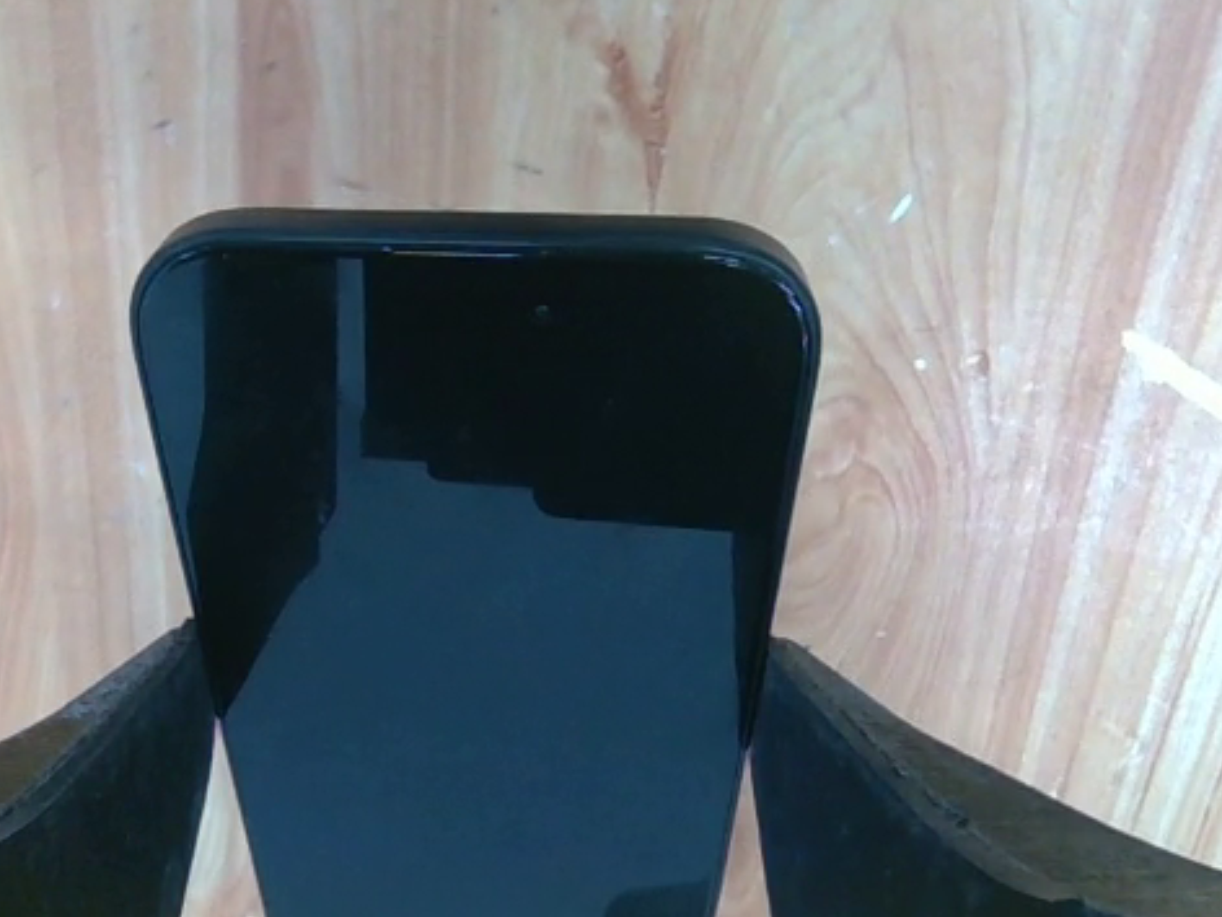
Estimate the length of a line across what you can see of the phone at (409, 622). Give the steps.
True size ≈ 6.8 cm
Edge pixels: (196, 618), (768, 631)
Size in pixels = √((768 - 196)² + (631 - 618)²) = 572 px
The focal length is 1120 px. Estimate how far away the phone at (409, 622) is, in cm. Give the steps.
Distance from the camera = focal length · true size / size in pixels = 1120 · 6.8 / 572 = 13.3 cm
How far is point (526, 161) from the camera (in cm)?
18.6
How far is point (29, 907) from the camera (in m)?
0.09
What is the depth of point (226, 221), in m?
0.11
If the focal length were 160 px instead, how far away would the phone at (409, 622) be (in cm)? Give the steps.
Distance from the camera = focal length · true size / size in pixels = 160 · 6.8 / 572 = 1.9 cm
